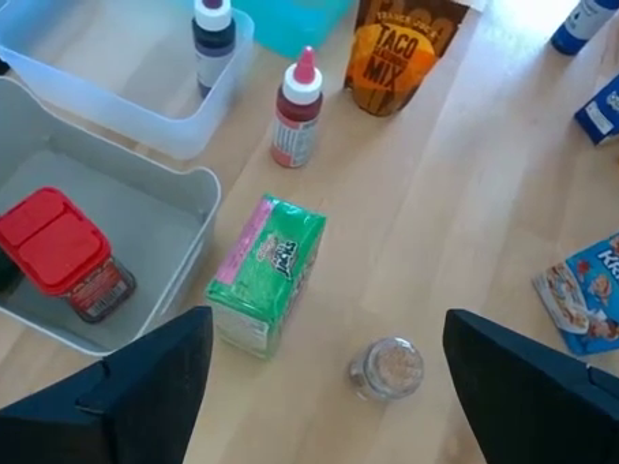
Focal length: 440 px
Input: Which way would a fan aimed from the red-lidded jar at the red-capped bottle at column 299, row 97 push the air, right or left as seen by the camera?
a) left
b) right
Output: b
Input: Which side edge of the image, left or right, would the red-lidded jar reach if pushed sideways along the longest route out?
a) left
b) right
Output: b
Input: After mirroring the image top-to-bottom, which would appear higher, the red-lidded jar or the red-capped bottle at column 299, row 97?
a) the red-capped bottle
b) the red-lidded jar
Output: b
